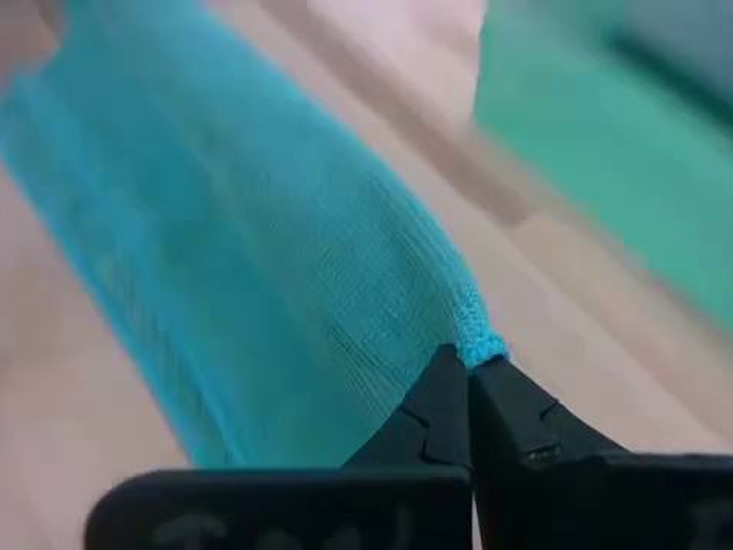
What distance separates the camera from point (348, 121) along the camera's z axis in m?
0.294

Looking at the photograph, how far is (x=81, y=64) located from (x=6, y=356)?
16.2cm

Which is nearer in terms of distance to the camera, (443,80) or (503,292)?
(503,292)

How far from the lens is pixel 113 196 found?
229 mm

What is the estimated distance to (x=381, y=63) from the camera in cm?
33.5

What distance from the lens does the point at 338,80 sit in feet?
1.044

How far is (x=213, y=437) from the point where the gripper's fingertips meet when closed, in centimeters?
10.0

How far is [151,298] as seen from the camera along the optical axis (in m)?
0.199

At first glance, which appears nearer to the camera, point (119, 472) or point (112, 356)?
point (119, 472)

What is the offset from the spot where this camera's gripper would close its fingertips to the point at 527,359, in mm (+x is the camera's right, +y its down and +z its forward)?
(50, 18, 102)

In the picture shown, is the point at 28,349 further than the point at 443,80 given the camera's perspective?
No

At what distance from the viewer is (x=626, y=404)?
20.1 centimetres

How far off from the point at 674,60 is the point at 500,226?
23.0cm

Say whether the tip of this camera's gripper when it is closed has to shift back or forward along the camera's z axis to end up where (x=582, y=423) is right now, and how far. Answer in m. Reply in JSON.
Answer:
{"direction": "back", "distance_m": 0.041}

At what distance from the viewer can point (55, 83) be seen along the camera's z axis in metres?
0.272

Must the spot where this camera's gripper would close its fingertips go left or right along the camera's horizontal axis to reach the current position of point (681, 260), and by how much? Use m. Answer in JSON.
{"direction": "right", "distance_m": 0.149}

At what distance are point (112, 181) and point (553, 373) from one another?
0.214m

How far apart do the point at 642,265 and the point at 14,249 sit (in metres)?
0.294

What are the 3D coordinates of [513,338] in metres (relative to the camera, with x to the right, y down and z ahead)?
(0.066, 0.028, 0.216)

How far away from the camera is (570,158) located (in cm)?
28.4

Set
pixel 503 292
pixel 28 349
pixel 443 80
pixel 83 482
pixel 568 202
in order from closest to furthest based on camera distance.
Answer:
pixel 83 482, pixel 28 349, pixel 503 292, pixel 568 202, pixel 443 80

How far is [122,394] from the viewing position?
186 millimetres

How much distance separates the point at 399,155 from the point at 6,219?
0.618ft

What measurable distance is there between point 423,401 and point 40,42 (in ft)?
1.125

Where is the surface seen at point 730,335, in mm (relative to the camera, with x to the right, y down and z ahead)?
(179, 30, 227)

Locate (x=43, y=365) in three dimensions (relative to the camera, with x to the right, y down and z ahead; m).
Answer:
(-0.117, 0.033, 0.190)

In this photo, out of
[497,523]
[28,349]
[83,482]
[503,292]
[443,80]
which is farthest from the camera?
[443,80]
